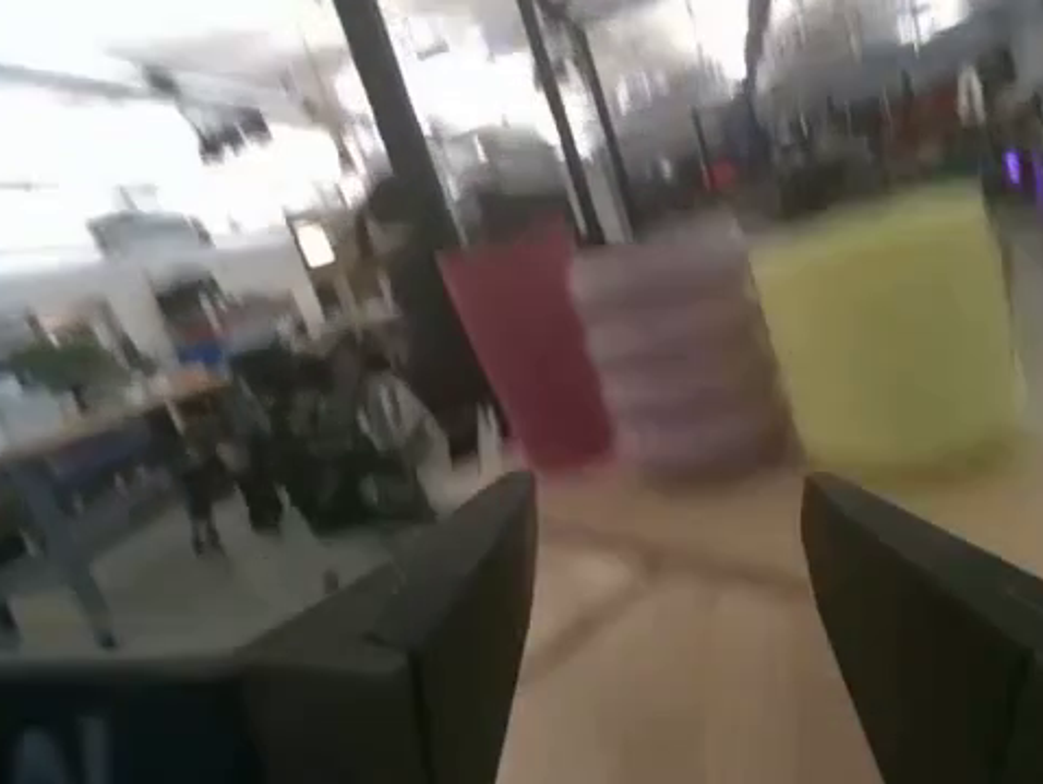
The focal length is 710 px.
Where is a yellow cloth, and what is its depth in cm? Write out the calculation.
Pixel: (882, 282)
Edge pixels: (781, 368), (1006, 305)
Span in pixels = sqrt((1006 - 781)^2 + (368 - 305)^2) = 234 px
True span: about 8.2 cm
Depth = focal length * true span / span in pixels = 710 * 8.2 / 234 = 24.9 cm
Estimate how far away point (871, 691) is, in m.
0.09
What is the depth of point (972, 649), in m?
0.06
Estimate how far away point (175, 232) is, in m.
3.85
